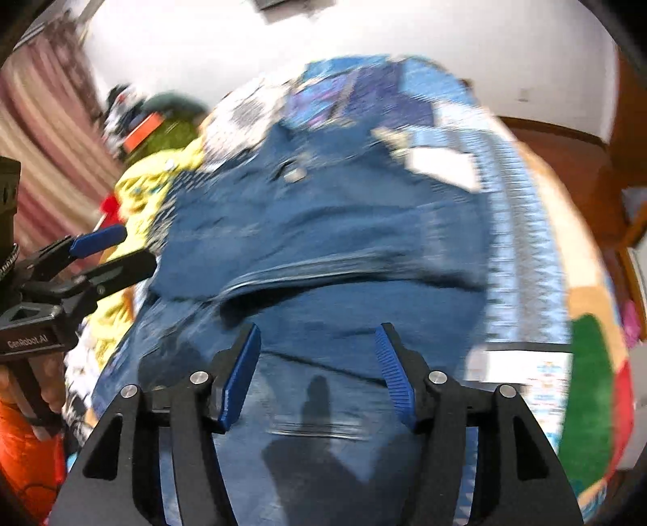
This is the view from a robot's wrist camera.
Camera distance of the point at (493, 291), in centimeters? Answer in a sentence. Its depth is about 17.9 centimetres.
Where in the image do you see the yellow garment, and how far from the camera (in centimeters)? (142, 190), 52.6 centimetres
